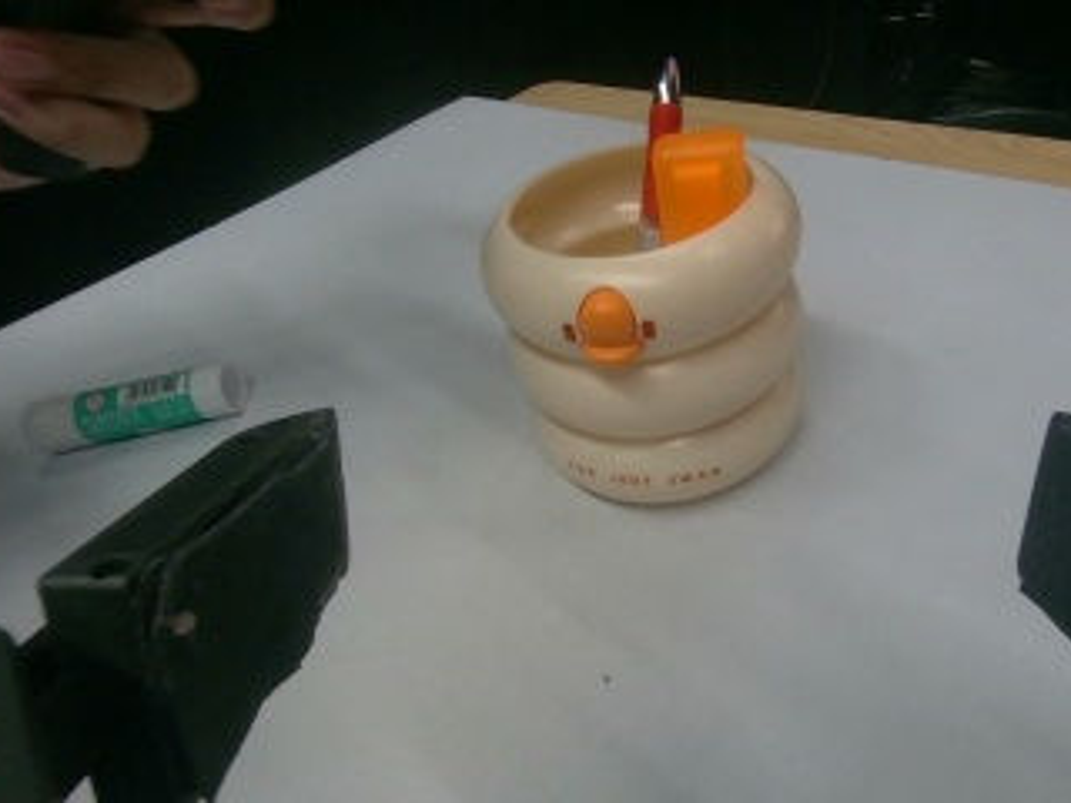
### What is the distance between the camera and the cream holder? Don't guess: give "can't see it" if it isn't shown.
20.3 cm

